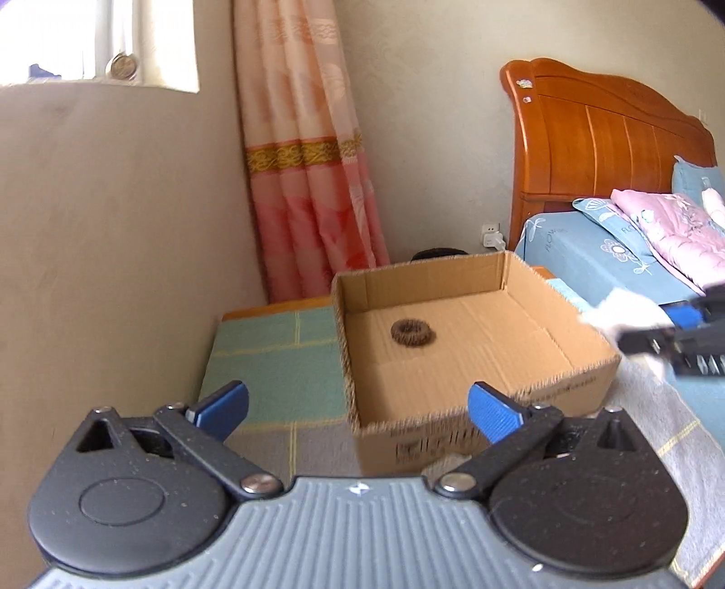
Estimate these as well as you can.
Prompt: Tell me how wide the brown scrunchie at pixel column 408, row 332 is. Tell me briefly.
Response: Approximately 5.0 cm.

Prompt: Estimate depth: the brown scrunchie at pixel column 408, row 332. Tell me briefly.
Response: 38.1 cm, roughly.

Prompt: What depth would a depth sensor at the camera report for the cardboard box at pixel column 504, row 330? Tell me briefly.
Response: Maybe 38.5 cm.

